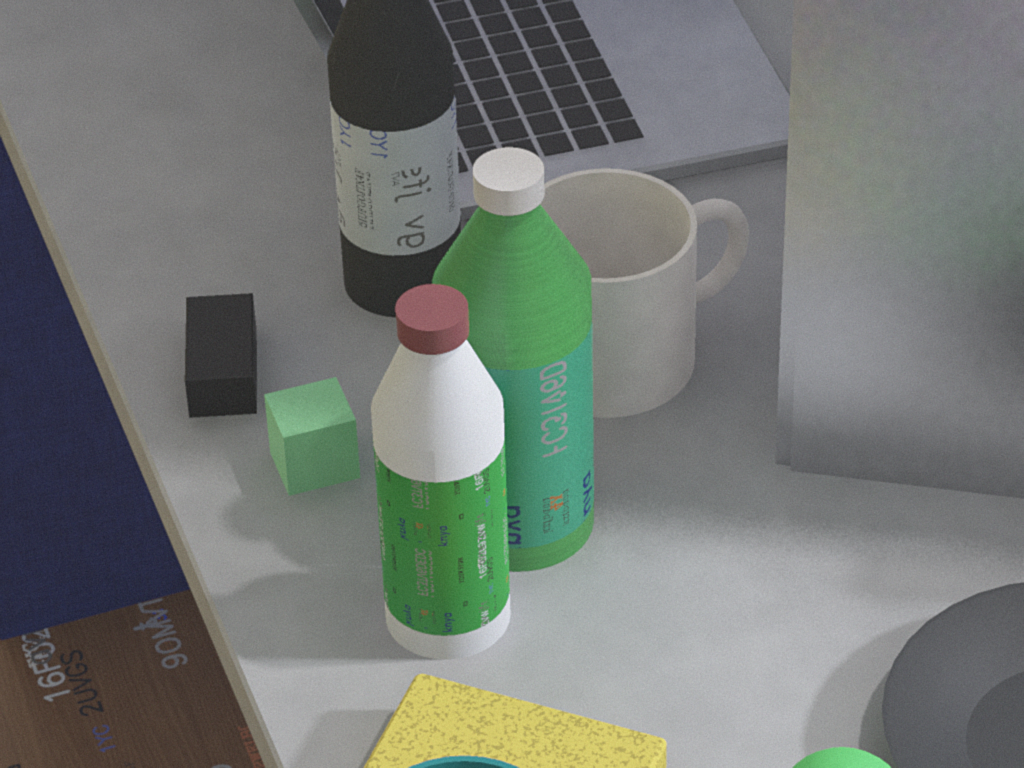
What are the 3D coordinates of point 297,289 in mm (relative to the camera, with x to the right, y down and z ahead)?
(-108, -47, 1634)

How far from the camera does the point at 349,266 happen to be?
63.44 inches

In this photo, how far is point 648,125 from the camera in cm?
170.9

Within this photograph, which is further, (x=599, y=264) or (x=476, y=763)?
(x=599, y=264)

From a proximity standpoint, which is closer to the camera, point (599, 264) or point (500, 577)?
point (500, 577)

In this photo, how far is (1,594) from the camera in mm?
2493

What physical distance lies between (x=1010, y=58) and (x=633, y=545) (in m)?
0.294

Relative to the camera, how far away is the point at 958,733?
1.391 metres

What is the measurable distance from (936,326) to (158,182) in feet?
1.504

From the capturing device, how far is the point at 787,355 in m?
1.483

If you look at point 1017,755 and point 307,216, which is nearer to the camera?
point 1017,755

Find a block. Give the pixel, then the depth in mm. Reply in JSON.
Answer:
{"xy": [312, 436], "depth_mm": 1501}

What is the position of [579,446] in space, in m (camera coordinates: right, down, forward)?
(0.030, 0.028, 1.447)

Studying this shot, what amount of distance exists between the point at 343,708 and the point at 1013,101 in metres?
0.388

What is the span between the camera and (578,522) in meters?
1.476

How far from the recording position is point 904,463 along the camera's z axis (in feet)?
4.945

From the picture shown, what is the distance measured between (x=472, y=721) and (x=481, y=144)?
41.9cm

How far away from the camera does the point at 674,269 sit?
1513 millimetres
